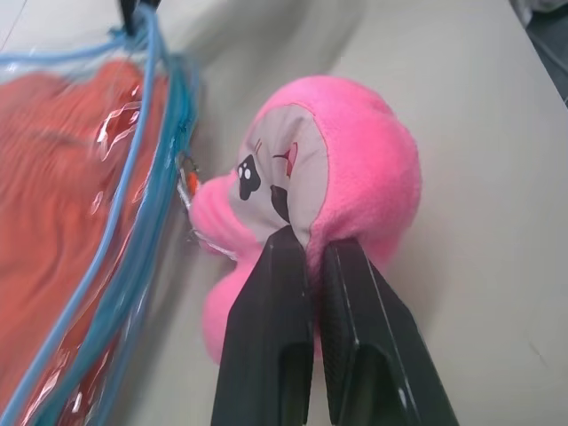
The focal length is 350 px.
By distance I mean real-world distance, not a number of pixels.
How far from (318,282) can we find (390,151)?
39 mm

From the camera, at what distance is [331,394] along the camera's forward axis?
0.070m

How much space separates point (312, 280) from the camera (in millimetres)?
79

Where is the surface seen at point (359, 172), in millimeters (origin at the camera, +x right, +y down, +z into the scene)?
(18, -10, 82)

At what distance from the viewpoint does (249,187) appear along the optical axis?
12.0cm

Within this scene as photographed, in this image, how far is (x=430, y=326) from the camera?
149 mm

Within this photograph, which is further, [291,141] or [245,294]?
[291,141]

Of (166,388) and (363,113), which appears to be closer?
(363,113)

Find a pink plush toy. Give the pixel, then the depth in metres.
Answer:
[355, 160], 0.084 metres

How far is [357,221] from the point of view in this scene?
8.1 cm

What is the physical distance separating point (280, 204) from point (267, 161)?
16mm

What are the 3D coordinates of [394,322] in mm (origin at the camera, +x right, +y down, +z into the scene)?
(20, 19, 62)

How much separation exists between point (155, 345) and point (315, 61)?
20.7cm

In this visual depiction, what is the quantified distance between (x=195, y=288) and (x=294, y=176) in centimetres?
10.0

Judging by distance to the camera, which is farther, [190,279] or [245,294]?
[190,279]

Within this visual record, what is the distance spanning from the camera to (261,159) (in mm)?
114

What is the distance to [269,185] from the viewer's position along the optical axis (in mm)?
110

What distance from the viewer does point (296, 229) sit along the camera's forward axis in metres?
0.082
